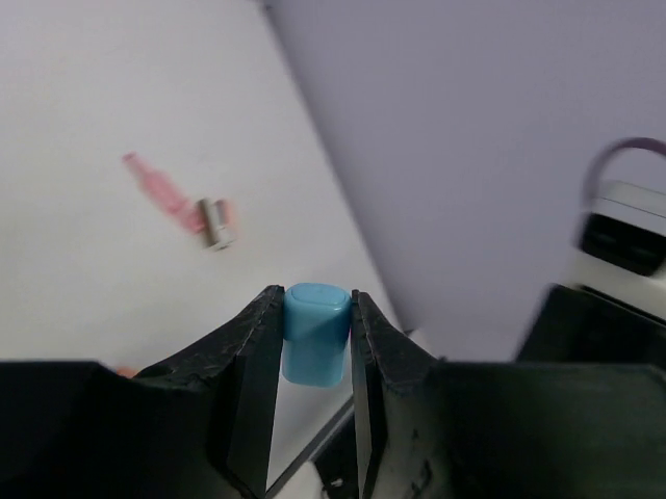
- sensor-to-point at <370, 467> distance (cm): 6.8
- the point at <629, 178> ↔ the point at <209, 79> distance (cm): 62.3
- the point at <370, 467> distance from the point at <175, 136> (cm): 52.1
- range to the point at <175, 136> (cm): 51.1
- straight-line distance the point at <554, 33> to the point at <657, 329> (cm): 54.8
